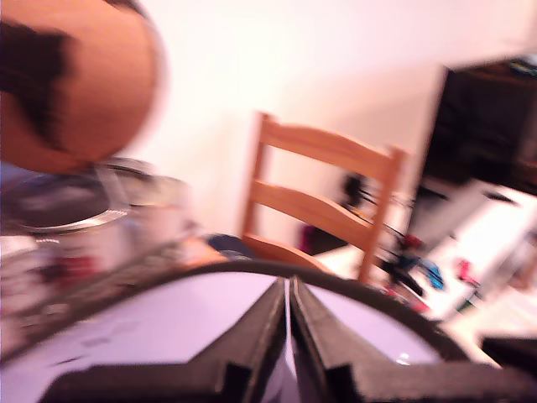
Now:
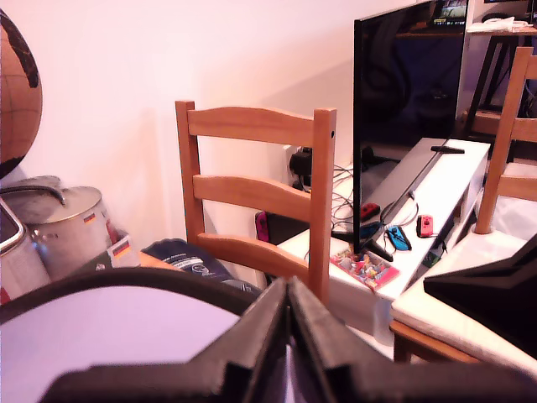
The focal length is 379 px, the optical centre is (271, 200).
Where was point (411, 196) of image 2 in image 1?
[454, 237]
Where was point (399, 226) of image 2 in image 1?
[438, 265]
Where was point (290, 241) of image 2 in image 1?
[326, 256]
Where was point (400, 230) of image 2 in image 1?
[438, 269]
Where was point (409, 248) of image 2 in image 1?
[442, 289]
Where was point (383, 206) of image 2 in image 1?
[425, 241]
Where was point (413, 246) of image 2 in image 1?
[447, 287]
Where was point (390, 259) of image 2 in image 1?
[421, 294]
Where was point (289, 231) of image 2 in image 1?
[327, 246]
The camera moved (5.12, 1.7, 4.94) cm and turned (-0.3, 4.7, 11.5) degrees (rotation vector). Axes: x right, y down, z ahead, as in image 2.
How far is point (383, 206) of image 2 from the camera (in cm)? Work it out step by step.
In image 1: (425, 241)
Lens distortion: small
Without the rotation = (425, 241) rotated by (0.3, -4.7, -11.5) degrees = (395, 210)
Disparity in x = 395 - 383 = 12 px
Pixels from centre = 395 - 271 = 124 px
Depth = (focal length · move right - pixels from centre · move ahead) / disparity = (379 · 5.12 - 124 · 4.94) / 12 = (1940.48 - 612.56) / 12 = 1327.92 / 12 = 110.7 cm
